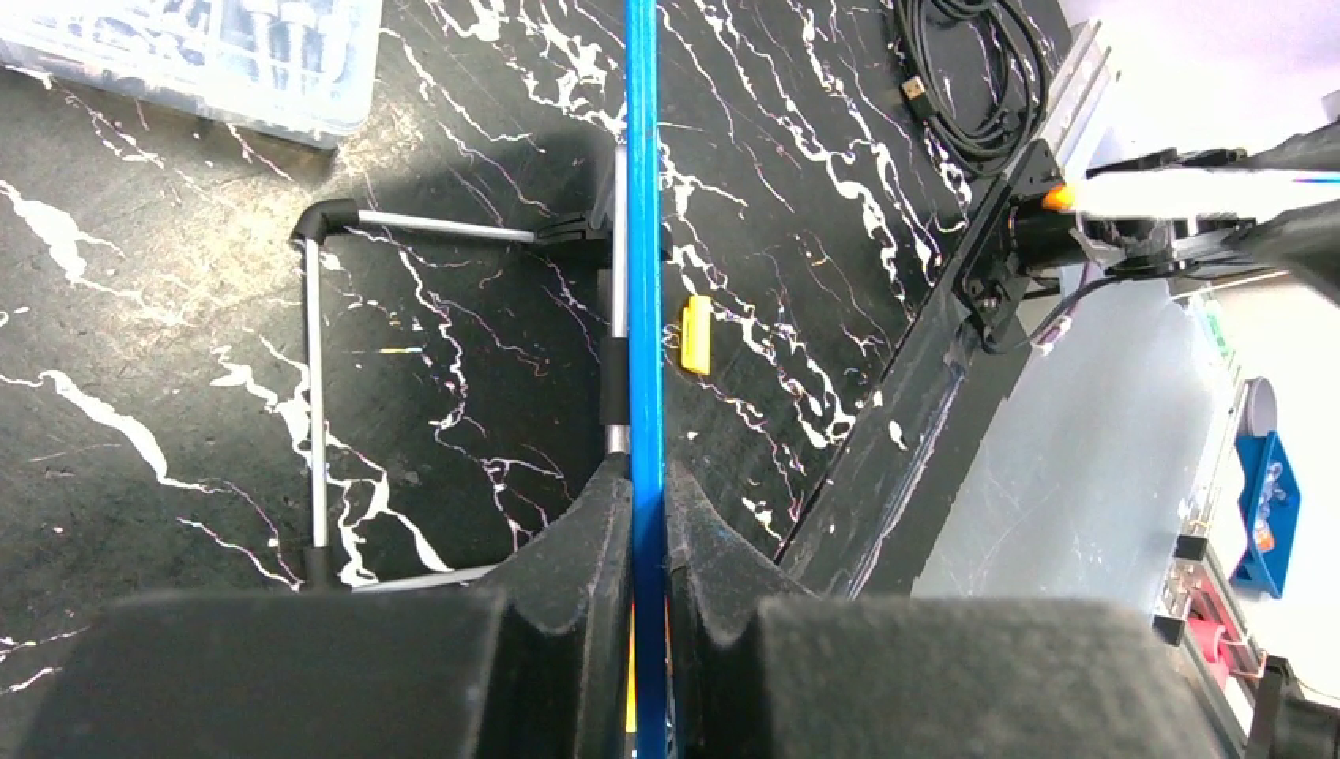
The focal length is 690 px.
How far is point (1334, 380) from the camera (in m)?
2.181
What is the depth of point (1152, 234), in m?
0.459
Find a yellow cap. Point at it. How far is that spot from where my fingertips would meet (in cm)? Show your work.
Where the fingertips would meet: at (646, 468), depth ≈ 14.9 cm
Yellow cap: at (696, 320), depth ≈ 37.1 cm
Ahead = object depth - fingertip depth = 37.1 - 14.9 = 22.2 cm
Right of the fingertips ≈ 2.3 cm
Down from the fingertips ≈ -5.4 cm
Straight-line distance = √(ahead² + right² + down²) = √(22.2² + 2.3² + (-5.4)²) = 23.0 cm
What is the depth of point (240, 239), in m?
0.256
